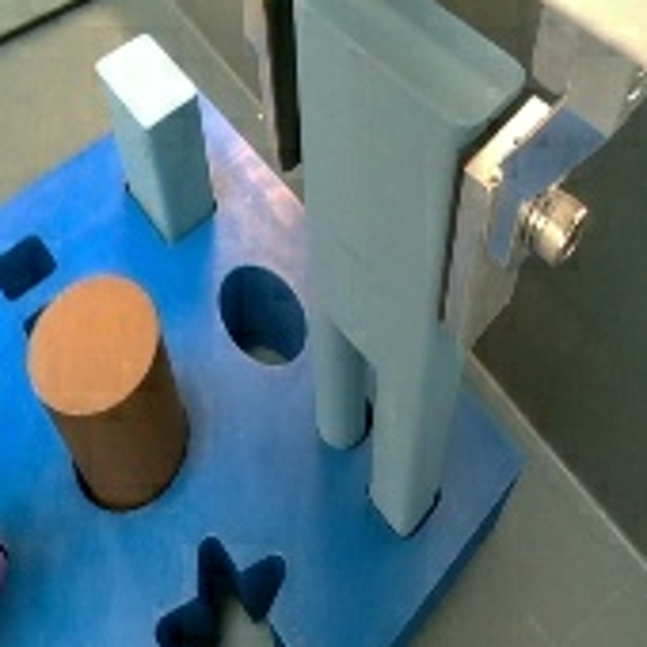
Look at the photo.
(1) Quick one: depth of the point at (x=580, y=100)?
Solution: About 9.0 centimetres from the camera.
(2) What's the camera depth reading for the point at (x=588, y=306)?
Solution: The depth is 24.8 centimetres.
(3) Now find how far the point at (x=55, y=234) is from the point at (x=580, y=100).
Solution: About 24.6 centimetres, straight-line.
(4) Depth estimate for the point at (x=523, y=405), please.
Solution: It's roughly 28.7 centimetres from the lens.
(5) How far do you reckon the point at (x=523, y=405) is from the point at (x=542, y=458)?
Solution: Estimated: 2.1 centimetres.
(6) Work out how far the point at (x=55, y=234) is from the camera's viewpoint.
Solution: It's roughly 27.5 centimetres from the lens.
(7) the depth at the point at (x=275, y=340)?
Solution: Its depth is about 29.6 centimetres.
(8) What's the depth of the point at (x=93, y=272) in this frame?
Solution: Somewhere near 26.6 centimetres.
